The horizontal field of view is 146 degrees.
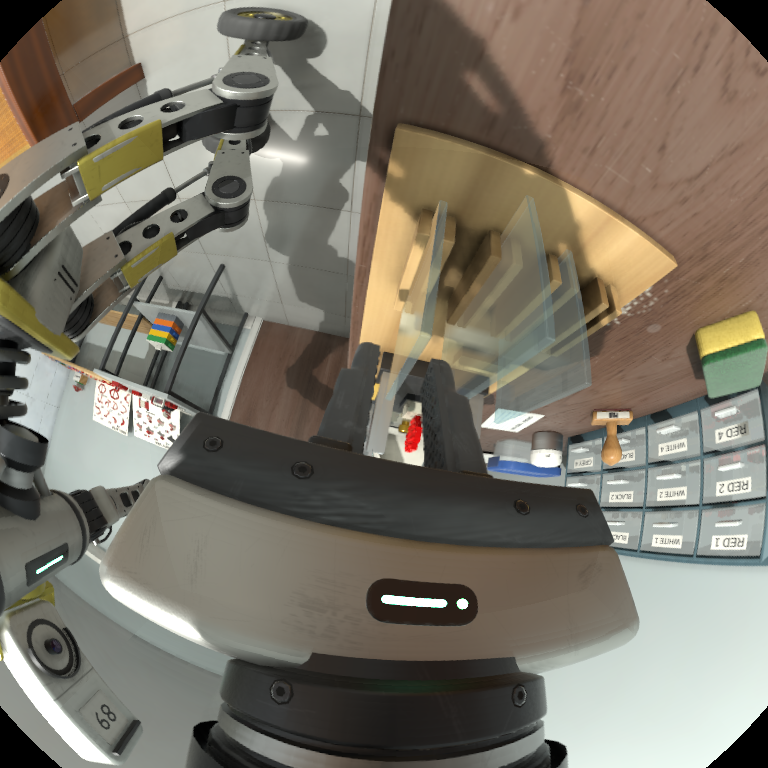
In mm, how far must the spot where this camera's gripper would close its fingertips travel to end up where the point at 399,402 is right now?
239

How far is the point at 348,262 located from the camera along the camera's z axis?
4.234 ft

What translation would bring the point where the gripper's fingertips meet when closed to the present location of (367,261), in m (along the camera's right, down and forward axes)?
(-0.020, -0.073, 0.037)

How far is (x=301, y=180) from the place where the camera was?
0.875 m

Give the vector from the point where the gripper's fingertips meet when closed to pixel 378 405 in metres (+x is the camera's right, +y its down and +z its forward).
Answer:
(-0.014, 0.028, 0.132)

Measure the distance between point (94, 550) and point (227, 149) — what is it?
8.274ft

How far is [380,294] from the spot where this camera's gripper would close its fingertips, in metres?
0.081

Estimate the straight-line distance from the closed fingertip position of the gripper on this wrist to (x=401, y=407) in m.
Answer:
0.231

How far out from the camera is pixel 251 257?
133.5cm

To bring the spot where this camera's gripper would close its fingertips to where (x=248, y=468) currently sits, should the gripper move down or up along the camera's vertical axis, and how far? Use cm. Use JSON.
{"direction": "down", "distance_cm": 2.5}

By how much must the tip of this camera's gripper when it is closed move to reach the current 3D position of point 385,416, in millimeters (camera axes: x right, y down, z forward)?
(-7, 39, 130)

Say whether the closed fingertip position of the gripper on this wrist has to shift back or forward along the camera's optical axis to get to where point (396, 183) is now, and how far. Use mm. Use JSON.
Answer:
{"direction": "back", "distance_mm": 33}

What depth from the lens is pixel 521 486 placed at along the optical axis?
0.068m

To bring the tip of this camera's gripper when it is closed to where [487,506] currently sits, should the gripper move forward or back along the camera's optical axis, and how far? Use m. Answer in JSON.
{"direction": "back", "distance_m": 0.092}

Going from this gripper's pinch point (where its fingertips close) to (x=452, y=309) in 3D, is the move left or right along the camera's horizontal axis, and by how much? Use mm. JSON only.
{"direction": "right", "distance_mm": 34}

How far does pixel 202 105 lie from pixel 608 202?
1.510 ft

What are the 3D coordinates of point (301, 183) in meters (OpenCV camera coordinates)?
(-0.295, -0.717, 0.888)

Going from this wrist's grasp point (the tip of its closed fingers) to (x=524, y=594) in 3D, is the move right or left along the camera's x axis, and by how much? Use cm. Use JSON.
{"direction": "right", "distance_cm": 1.7}

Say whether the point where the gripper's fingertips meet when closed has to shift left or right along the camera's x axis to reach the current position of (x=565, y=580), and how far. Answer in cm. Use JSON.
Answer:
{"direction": "right", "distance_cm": 2.9}

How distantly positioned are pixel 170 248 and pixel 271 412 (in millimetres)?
1471
